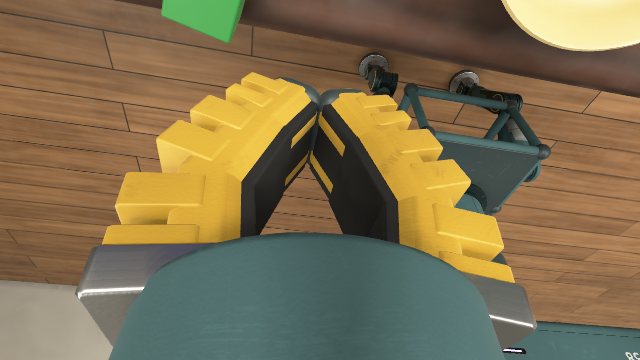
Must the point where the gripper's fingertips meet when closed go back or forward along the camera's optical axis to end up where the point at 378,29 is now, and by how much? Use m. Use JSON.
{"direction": "forward", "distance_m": 0.141}

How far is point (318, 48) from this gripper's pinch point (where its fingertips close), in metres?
1.030

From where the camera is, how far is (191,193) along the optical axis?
0.069 meters

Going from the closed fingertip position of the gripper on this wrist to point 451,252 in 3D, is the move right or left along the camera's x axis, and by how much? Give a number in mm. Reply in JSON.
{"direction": "right", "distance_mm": 30}

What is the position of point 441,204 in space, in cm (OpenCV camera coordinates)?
(2.9, 0.6, 8.2)

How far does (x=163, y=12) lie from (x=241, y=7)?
0.048m

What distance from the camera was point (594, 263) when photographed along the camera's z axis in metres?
2.006

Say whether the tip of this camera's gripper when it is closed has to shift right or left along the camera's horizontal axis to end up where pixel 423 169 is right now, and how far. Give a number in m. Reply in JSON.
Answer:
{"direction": "right", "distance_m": 0.029}

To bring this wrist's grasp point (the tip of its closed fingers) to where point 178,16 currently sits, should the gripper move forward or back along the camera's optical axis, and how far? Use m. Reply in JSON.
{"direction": "forward", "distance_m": 0.091}

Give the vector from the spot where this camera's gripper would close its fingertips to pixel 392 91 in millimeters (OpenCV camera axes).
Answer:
(190, -214, 760)

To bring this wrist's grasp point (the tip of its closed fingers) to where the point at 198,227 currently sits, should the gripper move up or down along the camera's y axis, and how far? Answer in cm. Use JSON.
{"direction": "down", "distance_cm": 2.3}

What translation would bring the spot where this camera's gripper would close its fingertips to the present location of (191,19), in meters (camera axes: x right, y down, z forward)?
(-0.077, -0.085, 0.092)

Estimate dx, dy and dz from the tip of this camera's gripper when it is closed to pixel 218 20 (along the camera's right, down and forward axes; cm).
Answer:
(-6.1, -8.4, 9.3)

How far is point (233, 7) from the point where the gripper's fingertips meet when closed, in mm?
135

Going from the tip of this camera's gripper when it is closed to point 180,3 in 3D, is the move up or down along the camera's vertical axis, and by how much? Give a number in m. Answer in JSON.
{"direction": "up", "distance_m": 0.091}

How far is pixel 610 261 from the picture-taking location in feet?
6.531

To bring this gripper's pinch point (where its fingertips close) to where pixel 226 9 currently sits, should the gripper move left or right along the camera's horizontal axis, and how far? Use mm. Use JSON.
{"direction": "left", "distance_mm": 54}

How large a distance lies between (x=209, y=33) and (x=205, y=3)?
18 mm

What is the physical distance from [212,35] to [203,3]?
19mm

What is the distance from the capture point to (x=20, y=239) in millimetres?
1807
